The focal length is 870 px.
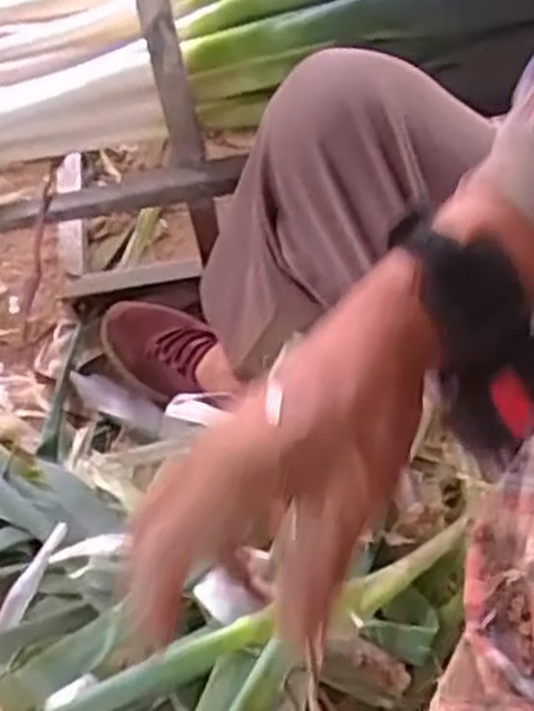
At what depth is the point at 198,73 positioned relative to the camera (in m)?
0.70

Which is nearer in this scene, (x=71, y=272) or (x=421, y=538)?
(x=421, y=538)

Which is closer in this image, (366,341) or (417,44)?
(366,341)

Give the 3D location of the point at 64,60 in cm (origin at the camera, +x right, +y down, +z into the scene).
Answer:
(-17.0, -24.9, 72.9)

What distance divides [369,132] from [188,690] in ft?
1.24

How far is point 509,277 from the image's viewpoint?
0.34 metres

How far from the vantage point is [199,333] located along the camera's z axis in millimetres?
806

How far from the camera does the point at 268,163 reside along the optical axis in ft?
1.70

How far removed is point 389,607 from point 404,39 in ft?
1.39

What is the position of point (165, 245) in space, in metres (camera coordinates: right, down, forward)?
(-0.108, -0.119, 0.937)

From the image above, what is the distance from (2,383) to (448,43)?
52.1 centimetres

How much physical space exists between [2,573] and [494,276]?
56.4 cm

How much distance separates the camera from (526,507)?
439 mm

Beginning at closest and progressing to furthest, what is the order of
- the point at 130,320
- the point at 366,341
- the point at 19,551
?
the point at 366,341 → the point at 19,551 → the point at 130,320

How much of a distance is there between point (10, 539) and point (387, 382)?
51.8 cm

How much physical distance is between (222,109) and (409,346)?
1.507 feet

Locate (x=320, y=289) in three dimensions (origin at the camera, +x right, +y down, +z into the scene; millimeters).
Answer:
(33, -42, 540)

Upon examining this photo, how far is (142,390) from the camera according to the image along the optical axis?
0.84 metres

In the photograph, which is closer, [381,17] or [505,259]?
[505,259]

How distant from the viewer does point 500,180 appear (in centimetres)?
33.3

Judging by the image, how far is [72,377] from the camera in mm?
863

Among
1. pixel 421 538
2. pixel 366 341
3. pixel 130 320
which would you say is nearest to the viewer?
pixel 366 341

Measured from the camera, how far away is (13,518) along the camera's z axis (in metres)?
0.74
